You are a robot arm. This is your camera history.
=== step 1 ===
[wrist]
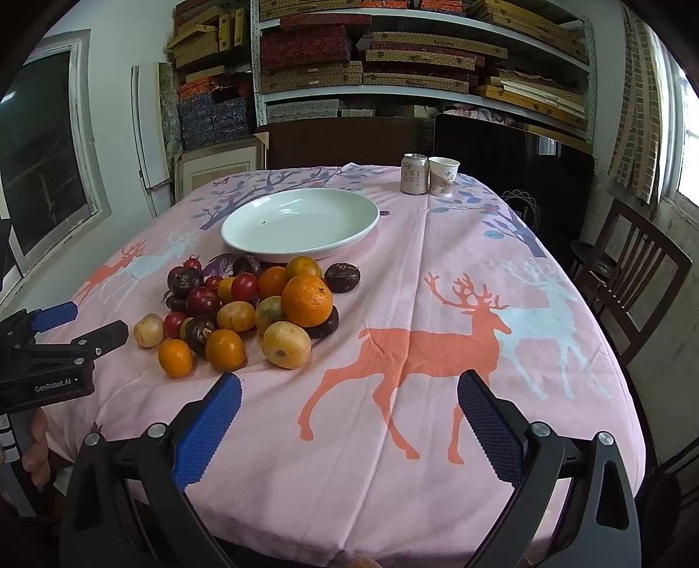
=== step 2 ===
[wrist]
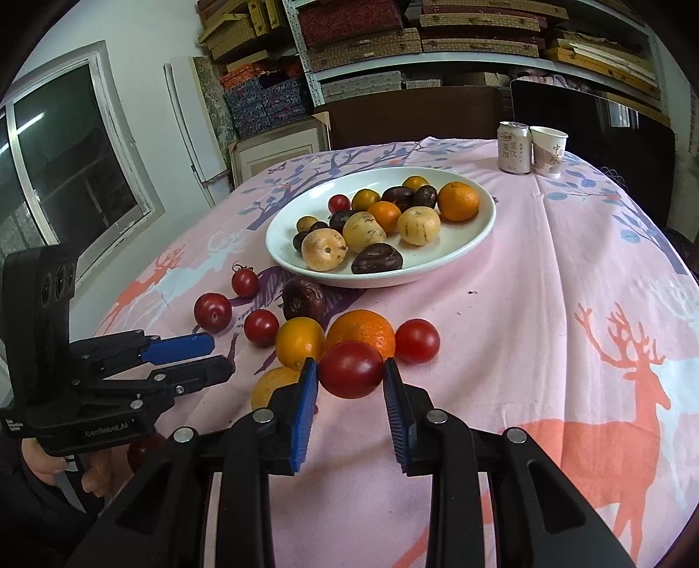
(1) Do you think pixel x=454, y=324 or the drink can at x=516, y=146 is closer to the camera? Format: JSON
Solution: {"answer": "pixel x=454, y=324"}
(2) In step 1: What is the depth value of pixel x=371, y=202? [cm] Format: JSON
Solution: {"answer_cm": 44}
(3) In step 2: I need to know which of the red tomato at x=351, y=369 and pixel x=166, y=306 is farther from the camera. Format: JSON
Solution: {"answer": "pixel x=166, y=306"}
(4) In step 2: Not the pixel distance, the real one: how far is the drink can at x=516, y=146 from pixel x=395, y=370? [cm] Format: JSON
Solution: {"answer_cm": 45}
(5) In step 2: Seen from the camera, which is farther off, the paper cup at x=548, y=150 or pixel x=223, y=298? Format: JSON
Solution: {"answer": "paper cup at x=548, y=150"}
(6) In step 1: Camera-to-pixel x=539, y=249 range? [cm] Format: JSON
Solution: {"answer_cm": 37}
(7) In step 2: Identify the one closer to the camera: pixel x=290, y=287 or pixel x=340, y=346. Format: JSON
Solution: {"answer": "pixel x=340, y=346"}
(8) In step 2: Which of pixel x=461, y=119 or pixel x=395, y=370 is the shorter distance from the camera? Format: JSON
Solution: {"answer": "pixel x=395, y=370"}
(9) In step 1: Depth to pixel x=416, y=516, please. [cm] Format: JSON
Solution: {"answer_cm": 13}
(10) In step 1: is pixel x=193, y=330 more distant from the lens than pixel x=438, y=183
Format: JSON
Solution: {"answer": false}
